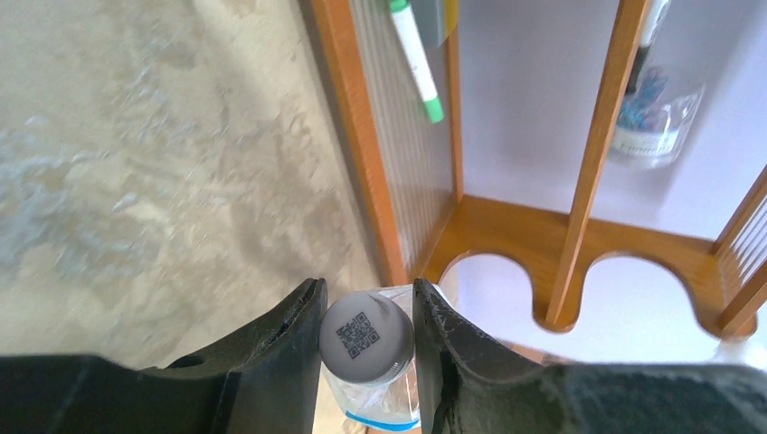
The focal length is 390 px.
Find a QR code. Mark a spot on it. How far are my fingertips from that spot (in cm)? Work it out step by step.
Where the fingertips would meet: at (369, 284), depth ~ 14.8 cm
QR code: at (358, 334), depth ~ 12.2 cm
Ahead = object depth - fingertip depth = 12.2 - 14.8 = -2.6 cm
Right of the fingertips ~ -0.2 cm
Down from the fingertips ~ 1.2 cm
Total distance = sqrt(ahead**2 + right**2 + down**2) = sqrt((-2.6)**2 + (-0.2)**2 + 1.2**2) = 2.9 cm
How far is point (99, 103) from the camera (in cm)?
12.9
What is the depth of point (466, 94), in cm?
45.9
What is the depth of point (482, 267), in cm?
67.3
